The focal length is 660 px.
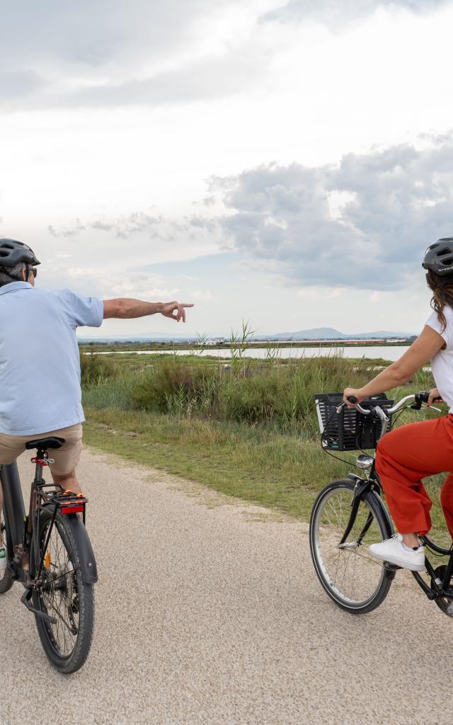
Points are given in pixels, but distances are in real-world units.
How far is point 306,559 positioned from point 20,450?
8.57ft

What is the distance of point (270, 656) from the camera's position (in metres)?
3.69

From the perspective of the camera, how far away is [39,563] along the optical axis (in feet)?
12.5

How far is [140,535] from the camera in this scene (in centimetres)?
605

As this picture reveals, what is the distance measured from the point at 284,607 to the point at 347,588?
45 cm

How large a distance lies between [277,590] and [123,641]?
1235mm

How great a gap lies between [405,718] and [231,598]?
1.64 metres

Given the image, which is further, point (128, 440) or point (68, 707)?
point (128, 440)

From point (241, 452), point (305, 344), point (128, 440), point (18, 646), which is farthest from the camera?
point (305, 344)

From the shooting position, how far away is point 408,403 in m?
4.25

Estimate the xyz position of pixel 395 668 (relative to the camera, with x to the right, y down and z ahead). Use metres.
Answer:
(0.91, 1.64, 3.54)

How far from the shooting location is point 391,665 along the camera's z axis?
3574 millimetres

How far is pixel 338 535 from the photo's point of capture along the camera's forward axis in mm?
4723

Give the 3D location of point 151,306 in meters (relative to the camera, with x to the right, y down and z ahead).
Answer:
(-0.47, -0.35, 4.10)

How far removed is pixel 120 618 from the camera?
14.0 feet

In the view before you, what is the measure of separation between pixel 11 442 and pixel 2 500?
2.30 ft

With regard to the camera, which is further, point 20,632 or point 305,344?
point 305,344

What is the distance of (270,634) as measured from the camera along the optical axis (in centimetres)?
399

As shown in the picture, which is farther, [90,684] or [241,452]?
[241,452]

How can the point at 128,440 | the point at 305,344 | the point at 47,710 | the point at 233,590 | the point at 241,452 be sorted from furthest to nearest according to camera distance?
the point at 305,344, the point at 128,440, the point at 241,452, the point at 233,590, the point at 47,710

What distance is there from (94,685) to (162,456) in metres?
6.87

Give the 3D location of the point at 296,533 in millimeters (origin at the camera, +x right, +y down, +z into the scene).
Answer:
(642, 1575, 6086)

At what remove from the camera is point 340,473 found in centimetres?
826
